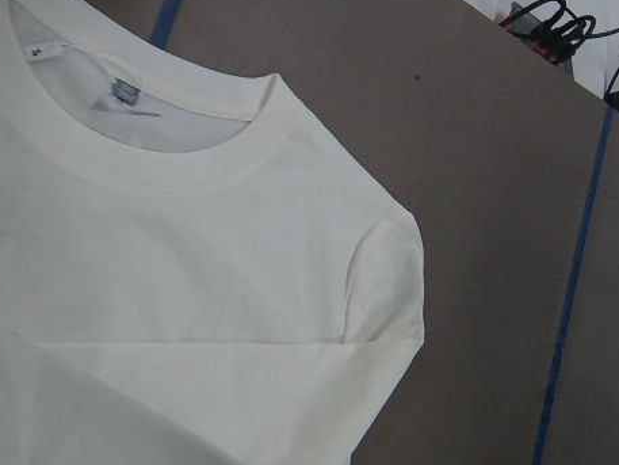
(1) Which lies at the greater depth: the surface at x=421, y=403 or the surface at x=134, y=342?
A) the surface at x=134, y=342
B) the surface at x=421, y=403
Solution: B)
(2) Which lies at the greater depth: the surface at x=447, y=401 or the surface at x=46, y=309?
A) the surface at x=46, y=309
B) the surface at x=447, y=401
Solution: B)
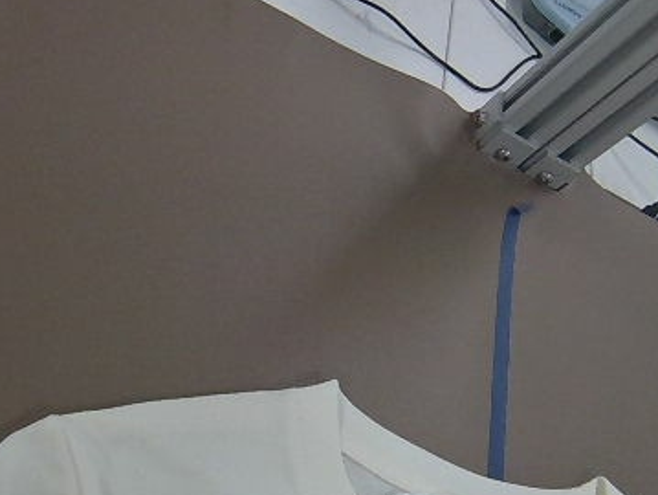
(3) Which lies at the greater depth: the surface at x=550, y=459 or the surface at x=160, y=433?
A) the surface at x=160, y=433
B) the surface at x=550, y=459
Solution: B)
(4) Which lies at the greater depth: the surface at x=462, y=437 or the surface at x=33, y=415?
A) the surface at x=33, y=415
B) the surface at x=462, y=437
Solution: B)
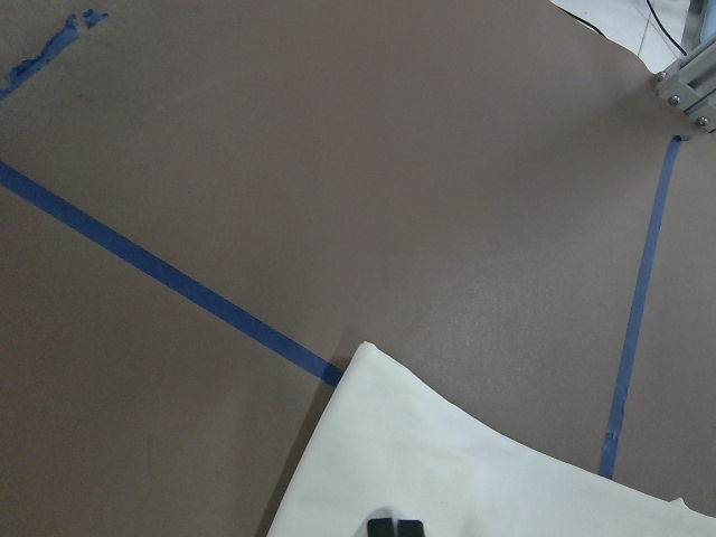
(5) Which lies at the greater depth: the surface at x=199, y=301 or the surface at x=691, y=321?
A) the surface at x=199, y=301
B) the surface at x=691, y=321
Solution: B)
